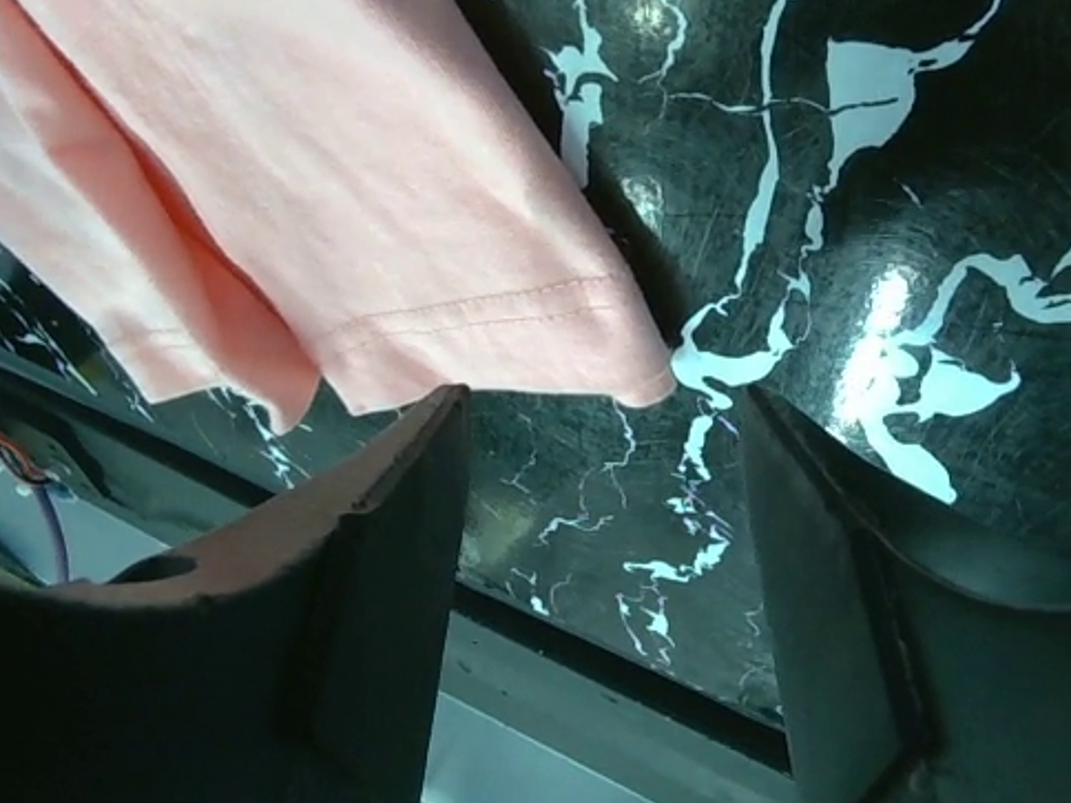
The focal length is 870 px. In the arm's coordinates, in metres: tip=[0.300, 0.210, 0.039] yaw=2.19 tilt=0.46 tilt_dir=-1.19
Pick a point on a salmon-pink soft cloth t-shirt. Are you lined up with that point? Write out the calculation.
Salmon-pink soft cloth t-shirt: at (189, 69)
Going straight down, the gripper lands at: (676, 283)
Gap right in the image: about -0.112 m
Gap up in the image: about 0.024 m
Image right, in the arm's axes = (cos(yaw), sin(yaw)) = (cos(2.19), sin(2.19)) = (-0.580, 0.814)
Image up, in the arm's axes = (-sin(yaw), cos(yaw)) = (-0.814, -0.580)
Move = gap right * image right + gap up * image up = -0.112 * (-0.580, 0.814) + 0.024 * (-0.814, -0.580) = (0.045, -0.105) m
New position = tip + move = (0.300, 0.210) + (0.045, -0.105) = (0.345, 0.105) m
Length of the move = sqrt(0.045^2 + (-0.105)^2) = 0.114 m
Lined up (within 0.02 m)? 0.114 >= 0.02, so no
